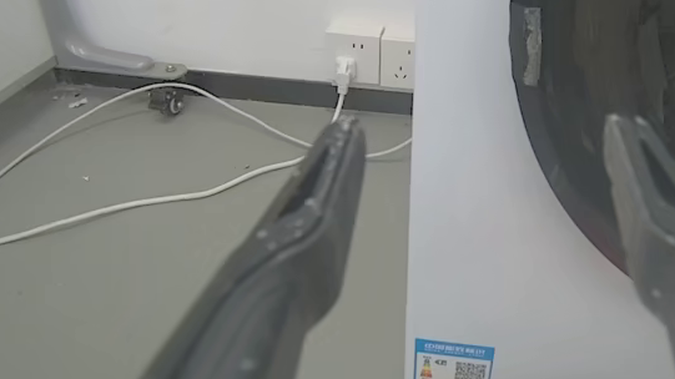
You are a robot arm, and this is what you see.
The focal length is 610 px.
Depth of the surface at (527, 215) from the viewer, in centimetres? 43.0 cm.
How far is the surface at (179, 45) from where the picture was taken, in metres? 1.178 m.
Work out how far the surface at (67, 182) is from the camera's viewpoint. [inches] 41.5 in.
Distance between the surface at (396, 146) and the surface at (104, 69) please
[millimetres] 549 mm.
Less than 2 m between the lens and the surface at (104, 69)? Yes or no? Yes.
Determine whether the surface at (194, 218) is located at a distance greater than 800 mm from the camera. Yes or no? Yes.
